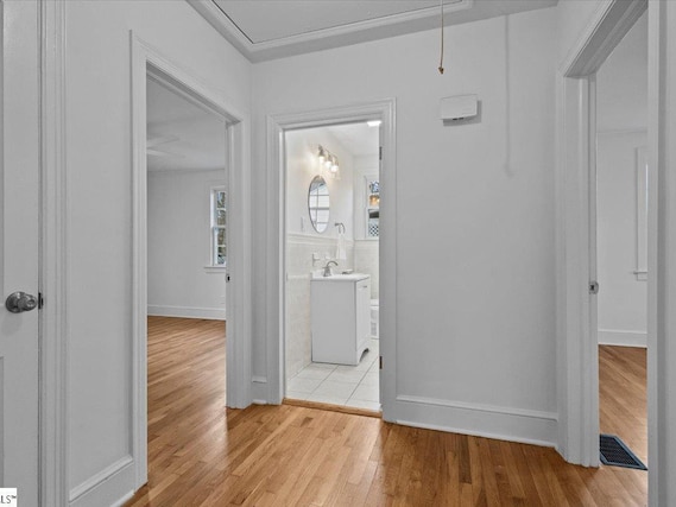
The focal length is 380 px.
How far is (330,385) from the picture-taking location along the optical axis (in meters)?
3.13

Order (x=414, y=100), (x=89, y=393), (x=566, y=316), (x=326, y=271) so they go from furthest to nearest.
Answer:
(x=326, y=271) > (x=414, y=100) > (x=566, y=316) > (x=89, y=393)

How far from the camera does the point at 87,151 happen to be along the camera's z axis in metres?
1.53

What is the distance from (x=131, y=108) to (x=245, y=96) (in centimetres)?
111

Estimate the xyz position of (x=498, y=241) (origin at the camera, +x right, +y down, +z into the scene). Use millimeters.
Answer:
(971, -72, 2274)

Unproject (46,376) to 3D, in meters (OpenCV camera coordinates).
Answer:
(-1.06, 0.45, 1.37)

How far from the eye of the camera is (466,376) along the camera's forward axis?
7.61 feet

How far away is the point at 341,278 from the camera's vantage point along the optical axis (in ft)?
12.1

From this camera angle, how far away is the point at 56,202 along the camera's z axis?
1.40 meters

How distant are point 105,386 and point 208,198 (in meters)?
5.32

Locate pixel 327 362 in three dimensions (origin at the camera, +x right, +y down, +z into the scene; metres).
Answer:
(-0.11, 1.08, 3.72)

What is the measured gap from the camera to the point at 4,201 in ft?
4.10

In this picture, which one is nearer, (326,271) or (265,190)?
(265,190)

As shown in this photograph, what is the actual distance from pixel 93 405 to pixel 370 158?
475cm

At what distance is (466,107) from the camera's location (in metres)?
2.27

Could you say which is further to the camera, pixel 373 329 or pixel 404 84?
pixel 373 329

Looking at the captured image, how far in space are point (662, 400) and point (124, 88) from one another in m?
2.28

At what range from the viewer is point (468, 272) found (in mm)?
2325

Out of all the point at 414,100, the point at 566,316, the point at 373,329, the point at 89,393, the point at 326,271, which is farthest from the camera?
the point at 373,329

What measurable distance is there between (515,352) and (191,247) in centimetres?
574

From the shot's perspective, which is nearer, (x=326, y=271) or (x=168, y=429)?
(x=168, y=429)

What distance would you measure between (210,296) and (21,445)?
210 inches

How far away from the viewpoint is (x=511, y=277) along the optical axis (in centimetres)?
225
